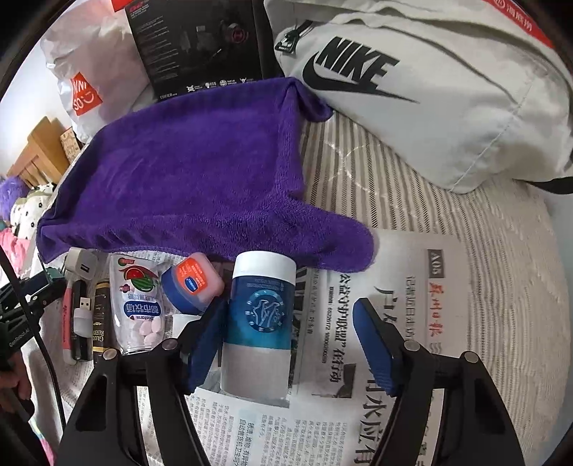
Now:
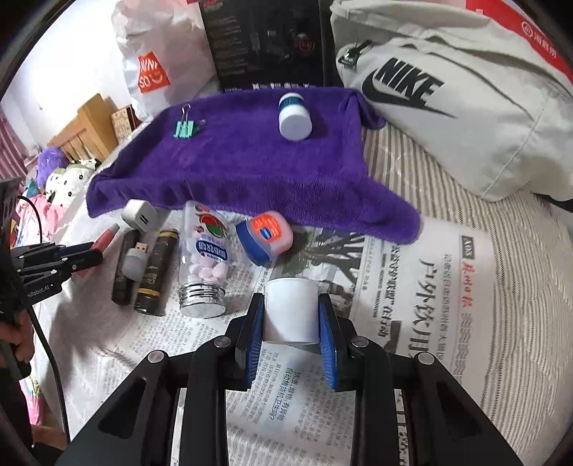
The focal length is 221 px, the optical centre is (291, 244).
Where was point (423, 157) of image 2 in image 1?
[378, 149]
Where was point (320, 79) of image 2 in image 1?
[257, 70]
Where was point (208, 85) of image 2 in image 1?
[143, 95]
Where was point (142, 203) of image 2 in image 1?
[79, 251]
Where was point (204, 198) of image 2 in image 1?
[133, 240]
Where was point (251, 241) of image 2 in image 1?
[177, 294]
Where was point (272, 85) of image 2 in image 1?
[207, 85]
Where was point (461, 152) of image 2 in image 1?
[424, 142]
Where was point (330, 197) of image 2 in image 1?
[256, 232]
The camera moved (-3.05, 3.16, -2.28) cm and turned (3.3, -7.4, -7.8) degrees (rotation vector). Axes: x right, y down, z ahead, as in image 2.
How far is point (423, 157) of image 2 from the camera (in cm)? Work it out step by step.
In image 1: (378, 149)
Lens distortion: too large to triangulate
Estimated depth: about 21.2 cm
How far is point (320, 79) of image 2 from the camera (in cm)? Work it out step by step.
In image 1: (257, 70)
Lens distortion: too large to triangulate
Estimated depth: about 29.2 cm
